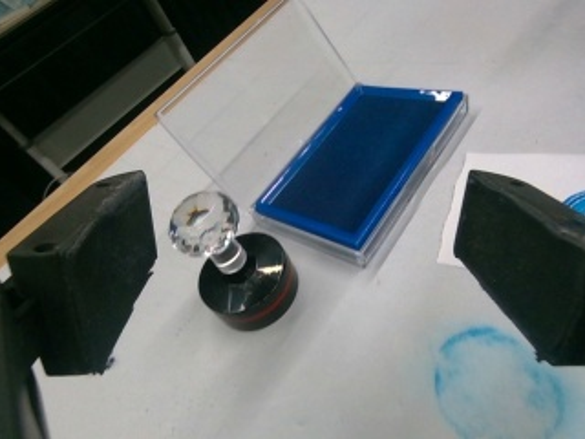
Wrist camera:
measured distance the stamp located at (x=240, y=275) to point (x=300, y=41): 0.178 meters
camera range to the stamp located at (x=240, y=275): 0.213 meters
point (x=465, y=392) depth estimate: 0.164 meters
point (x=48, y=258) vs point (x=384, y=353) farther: point (x=384, y=353)
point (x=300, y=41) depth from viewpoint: 0.286 meters
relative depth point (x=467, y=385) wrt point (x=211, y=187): -0.157 meters
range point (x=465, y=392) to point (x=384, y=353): 0.037 meters
